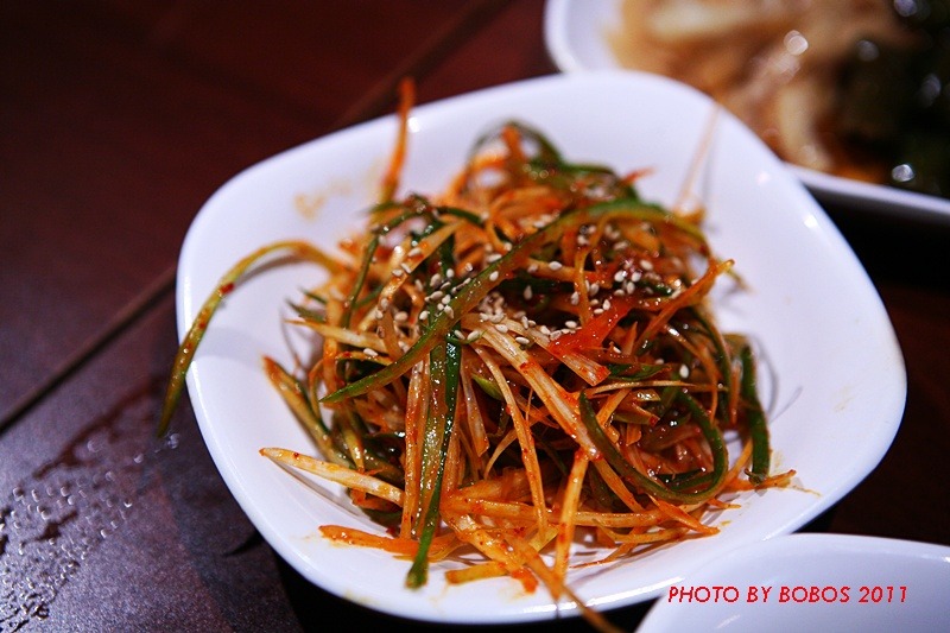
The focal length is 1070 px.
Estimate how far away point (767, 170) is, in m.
0.231
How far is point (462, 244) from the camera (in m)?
0.214
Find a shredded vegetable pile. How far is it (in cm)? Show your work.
Location: (519, 369)
Edges: (201, 312), (761, 412)
Size in pixels = √((761 − 201)² + (412 − 312)²) = 569 px
True size ≈ 10.3 cm
Distance from the camera = focal length × true size ÷ size in pixels = 1070 × 10.3 ÷ 569 = 19.4 cm
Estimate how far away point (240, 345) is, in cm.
20.1
